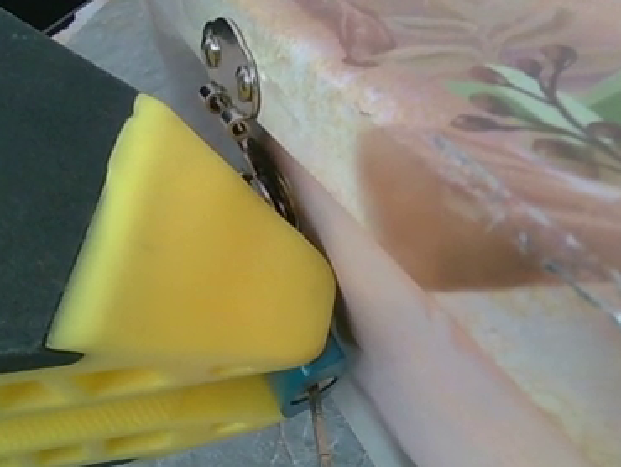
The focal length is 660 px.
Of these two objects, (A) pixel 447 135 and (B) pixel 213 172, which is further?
(B) pixel 213 172

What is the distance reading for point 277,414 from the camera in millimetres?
107

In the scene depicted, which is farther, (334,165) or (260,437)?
(260,437)

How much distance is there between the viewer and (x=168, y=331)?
77mm

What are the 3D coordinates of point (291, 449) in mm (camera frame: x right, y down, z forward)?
(-7, 74, 221)

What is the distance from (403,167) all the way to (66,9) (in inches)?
4.62

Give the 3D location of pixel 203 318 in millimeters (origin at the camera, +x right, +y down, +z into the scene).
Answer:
(-13, 10, 81)

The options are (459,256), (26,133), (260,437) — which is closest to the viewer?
(459,256)

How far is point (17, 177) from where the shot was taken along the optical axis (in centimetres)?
7.7

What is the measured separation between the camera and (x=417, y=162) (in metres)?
0.062

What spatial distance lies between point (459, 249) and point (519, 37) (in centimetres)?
2.6

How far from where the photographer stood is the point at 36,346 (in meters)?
0.069

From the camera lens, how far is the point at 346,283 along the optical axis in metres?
0.097

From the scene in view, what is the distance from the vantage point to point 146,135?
0.270 feet

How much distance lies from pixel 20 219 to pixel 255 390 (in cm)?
4.5

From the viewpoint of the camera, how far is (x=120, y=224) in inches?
3.00
